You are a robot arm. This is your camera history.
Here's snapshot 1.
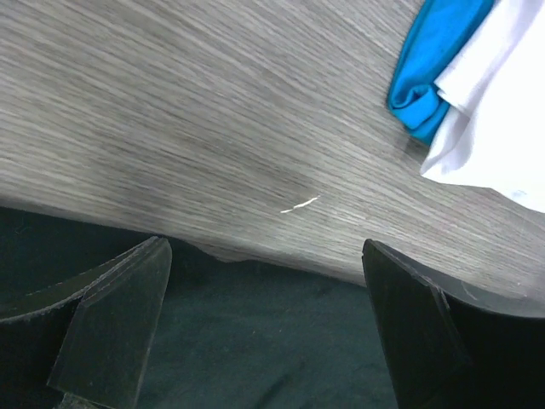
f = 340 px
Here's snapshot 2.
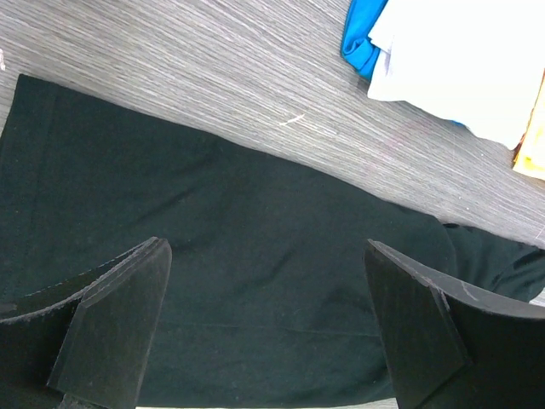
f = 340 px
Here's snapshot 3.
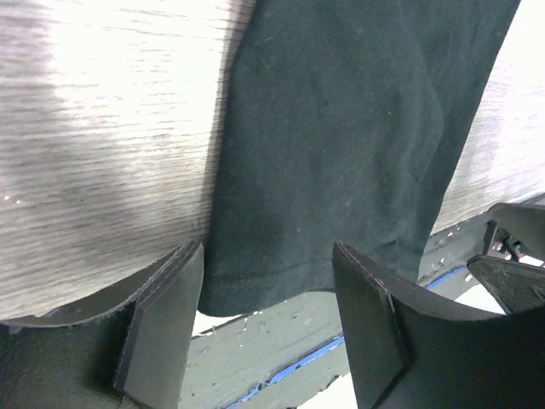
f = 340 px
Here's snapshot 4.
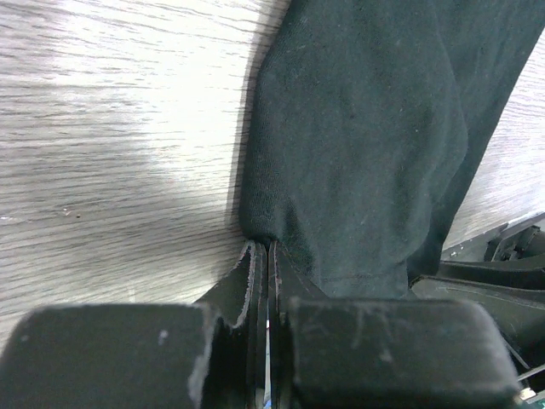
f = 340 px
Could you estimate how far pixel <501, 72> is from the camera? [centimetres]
21.9
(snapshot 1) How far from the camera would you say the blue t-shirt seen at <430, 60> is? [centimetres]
16.5
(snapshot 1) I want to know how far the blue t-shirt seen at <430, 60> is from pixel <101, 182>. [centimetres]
16.4
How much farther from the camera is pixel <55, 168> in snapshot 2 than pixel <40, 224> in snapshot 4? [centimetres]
10.4
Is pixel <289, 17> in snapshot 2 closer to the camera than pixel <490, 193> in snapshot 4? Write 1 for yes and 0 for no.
1
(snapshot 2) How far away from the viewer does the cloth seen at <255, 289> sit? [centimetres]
27.4
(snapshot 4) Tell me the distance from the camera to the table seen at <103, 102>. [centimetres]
9.4
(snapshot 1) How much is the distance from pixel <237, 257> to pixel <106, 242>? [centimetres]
6.1
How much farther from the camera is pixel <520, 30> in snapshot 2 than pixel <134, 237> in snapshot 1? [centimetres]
15.1
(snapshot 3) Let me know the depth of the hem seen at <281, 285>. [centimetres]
18.7
